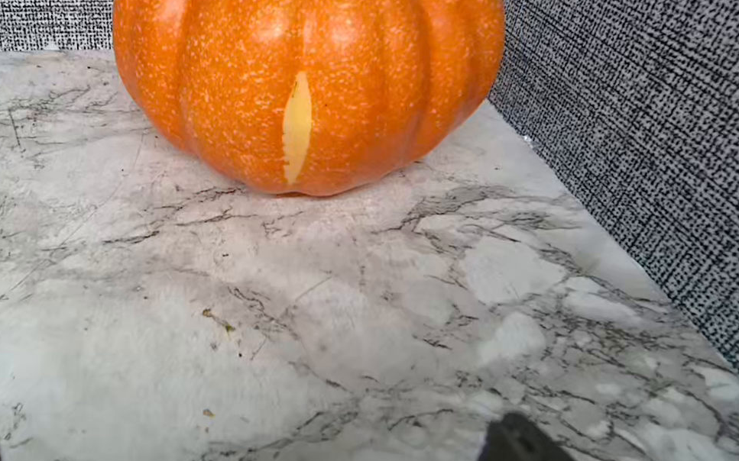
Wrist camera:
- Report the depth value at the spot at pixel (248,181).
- 27cm, roughly.
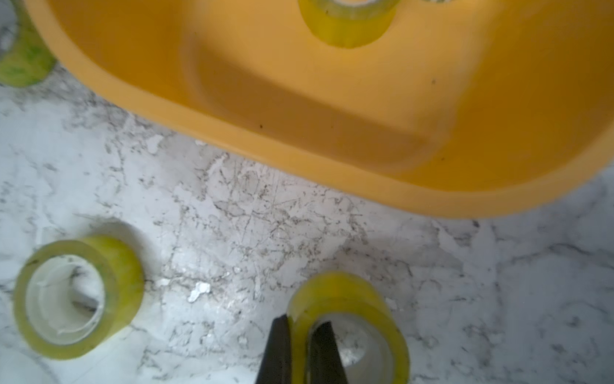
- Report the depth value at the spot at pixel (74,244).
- 10cm, roughly.
